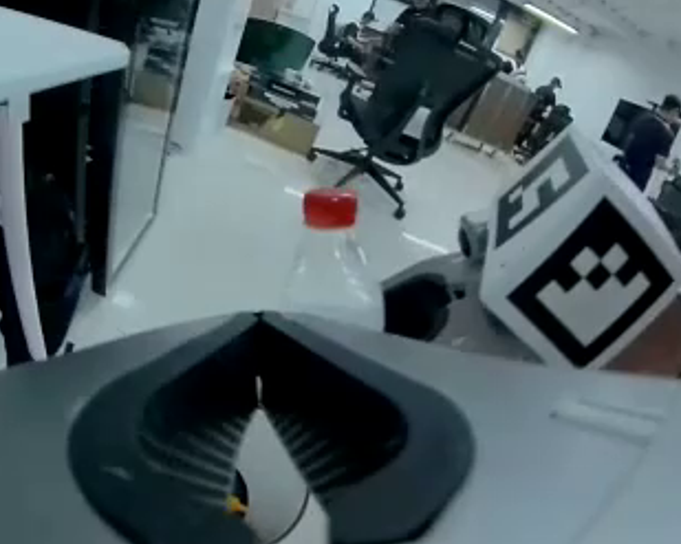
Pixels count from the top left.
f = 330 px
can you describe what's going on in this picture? it's a tilted view of a bright office or lab space, with dark gripper fingers up close at the bottom. just past them are a clear bottle with a red cap and a white block covered in black and white marker patterns. further back there's a black office chair, some desks and a few people.
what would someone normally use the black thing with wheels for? sitting at a desk
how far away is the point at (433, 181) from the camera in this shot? 2.613m
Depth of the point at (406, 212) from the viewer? 2.005m
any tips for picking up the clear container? grip it gently so it doesn't get squashed
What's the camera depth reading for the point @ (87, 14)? 0.321m
